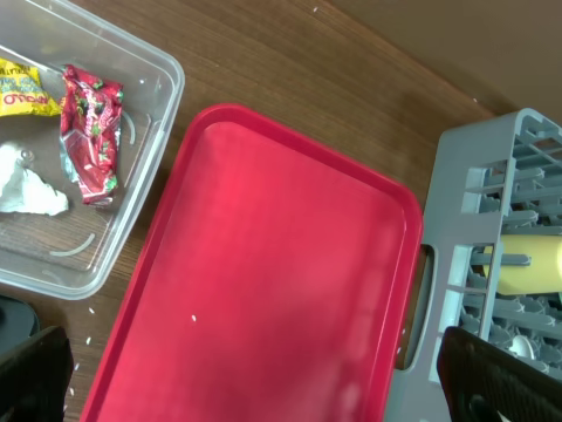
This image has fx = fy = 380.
Please report how much more distance separates the camera from pixel (340, 25) than from pixel (211, 213). In m, please.
Answer: 0.097
What's the camera depth reading for pixel (467, 310)? In m, please.
Answer: 0.416
Which one is farther, camera-wise: pixel (370, 346) or pixel (157, 273)?
Answer: pixel (370, 346)
Of the two, pixel (262, 403) and pixel (335, 188), which one is farther back?
Answer: pixel (335, 188)
How much is the distance from pixel (370, 346) to pixel (340, 25)? In m, please.
Answer: 0.384
